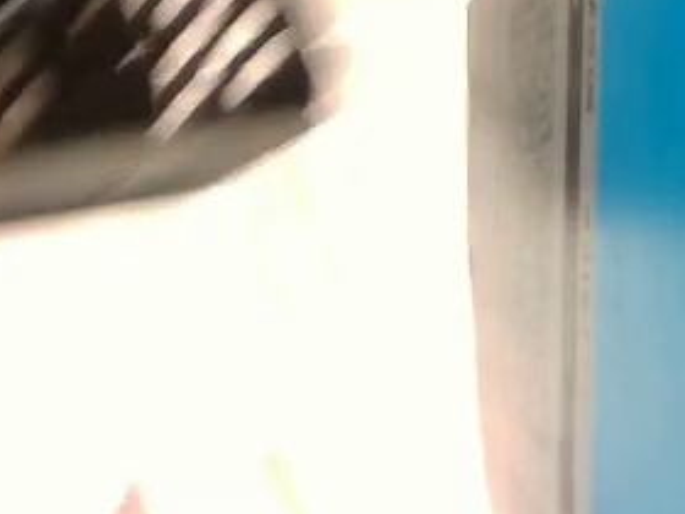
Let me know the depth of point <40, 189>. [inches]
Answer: roughly 15 inches
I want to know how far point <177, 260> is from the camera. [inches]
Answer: roughly 19 inches
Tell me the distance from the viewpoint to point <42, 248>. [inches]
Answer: roughly 17 inches
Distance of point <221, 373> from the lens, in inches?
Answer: roughly 19 inches
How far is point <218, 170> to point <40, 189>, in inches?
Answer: roughly 3 inches
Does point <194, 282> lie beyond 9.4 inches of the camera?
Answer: yes
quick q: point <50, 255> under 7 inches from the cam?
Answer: no
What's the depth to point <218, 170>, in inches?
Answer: roughly 18 inches
